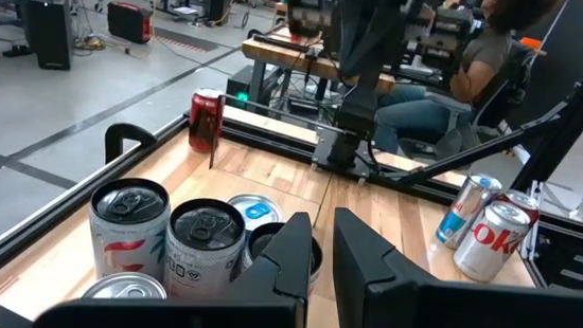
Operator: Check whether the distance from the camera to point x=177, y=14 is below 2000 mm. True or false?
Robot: false
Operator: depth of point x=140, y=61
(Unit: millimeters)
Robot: 3686 mm
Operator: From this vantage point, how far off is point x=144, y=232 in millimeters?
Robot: 234 mm
